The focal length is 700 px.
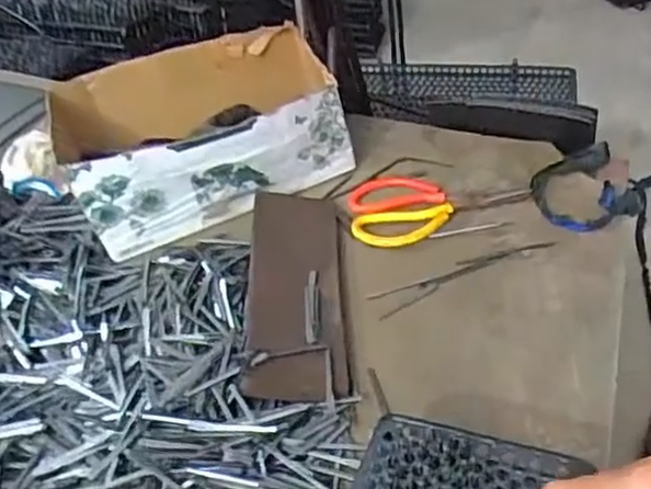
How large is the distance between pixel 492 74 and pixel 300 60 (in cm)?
34.1

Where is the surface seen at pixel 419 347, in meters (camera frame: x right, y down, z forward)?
(0.083, 0.089, 0.608)

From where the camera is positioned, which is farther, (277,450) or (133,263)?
(133,263)

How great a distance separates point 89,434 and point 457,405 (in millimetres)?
288

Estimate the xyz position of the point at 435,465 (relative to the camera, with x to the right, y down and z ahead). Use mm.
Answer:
(71, 140, 440)

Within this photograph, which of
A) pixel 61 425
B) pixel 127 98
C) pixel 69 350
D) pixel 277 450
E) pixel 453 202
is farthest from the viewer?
pixel 127 98

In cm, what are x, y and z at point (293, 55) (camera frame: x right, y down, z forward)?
(-3.4, -23.1, 88.7)

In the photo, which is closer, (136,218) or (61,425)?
(61,425)

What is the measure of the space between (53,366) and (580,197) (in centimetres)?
51.7

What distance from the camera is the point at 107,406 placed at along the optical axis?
23.71 inches

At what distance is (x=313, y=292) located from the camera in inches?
25.79

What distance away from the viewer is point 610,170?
729 millimetres

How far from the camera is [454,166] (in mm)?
782

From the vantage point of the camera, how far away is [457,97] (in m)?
1.107

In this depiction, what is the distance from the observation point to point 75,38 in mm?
1339

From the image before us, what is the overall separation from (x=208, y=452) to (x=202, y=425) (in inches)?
0.85

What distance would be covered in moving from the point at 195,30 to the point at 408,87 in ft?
1.904

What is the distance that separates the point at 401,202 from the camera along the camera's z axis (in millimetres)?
747

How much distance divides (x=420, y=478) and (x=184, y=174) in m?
0.419

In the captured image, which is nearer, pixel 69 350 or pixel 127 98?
pixel 69 350

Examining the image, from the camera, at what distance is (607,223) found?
2.198 feet

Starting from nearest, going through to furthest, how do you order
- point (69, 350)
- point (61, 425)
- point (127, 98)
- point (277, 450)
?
1. point (277, 450)
2. point (61, 425)
3. point (69, 350)
4. point (127, 98)

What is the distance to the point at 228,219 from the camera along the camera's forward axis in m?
0.789
